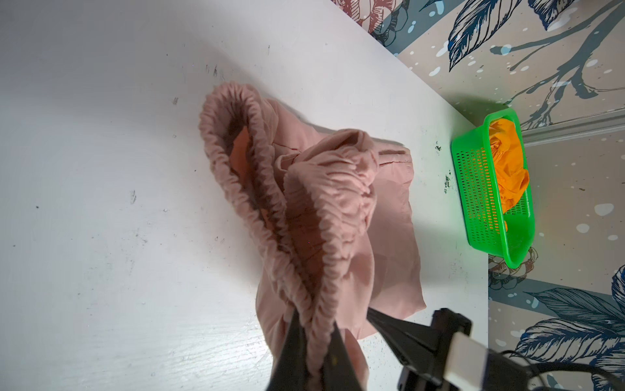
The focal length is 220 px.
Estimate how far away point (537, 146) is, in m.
0.710
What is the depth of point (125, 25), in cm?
22.5
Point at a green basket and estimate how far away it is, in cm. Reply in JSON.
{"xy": [487, 224], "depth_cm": 56.7}
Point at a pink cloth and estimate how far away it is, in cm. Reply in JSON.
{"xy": [333, 261], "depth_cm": 8.1}
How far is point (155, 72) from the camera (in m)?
0.237
